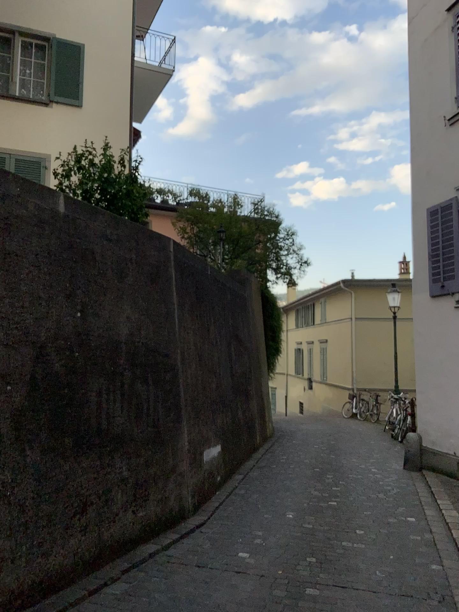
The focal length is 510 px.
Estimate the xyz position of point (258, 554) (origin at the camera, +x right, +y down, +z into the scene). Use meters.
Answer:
(0.22, 1.97, 4.03)

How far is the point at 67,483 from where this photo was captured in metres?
3.44

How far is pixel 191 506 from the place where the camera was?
16.3 ft

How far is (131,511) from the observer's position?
4.10 metres

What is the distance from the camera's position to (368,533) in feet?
15.1

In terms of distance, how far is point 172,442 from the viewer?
15.9 feet

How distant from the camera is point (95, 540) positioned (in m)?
3.64

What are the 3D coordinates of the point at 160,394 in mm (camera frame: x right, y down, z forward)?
(-652, 837, 4762)

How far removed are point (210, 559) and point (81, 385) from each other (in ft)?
5.44

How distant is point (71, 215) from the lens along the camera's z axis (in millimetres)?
3848

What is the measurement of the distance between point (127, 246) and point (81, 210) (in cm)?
58

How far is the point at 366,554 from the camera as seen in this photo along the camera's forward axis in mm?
4113

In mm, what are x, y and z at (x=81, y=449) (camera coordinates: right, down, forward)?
(-1057, 1029, 3639)

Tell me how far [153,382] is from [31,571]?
6.23 feet

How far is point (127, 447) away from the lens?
4168 mm
